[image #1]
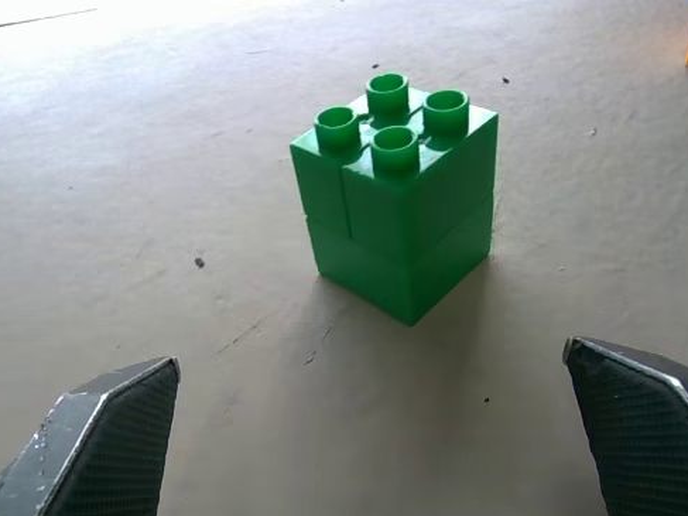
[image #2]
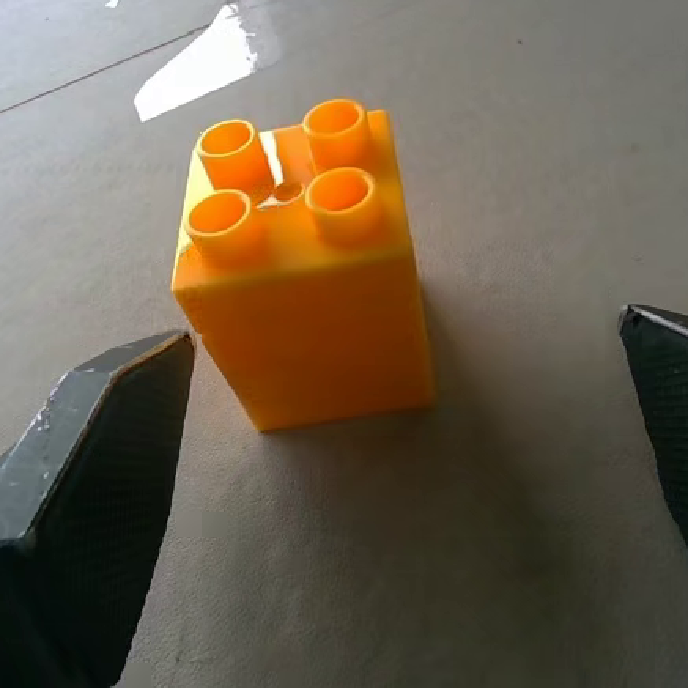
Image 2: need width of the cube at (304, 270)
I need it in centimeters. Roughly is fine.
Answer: about 3 cm
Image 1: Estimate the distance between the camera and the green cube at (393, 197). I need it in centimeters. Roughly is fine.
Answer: about 11 cm
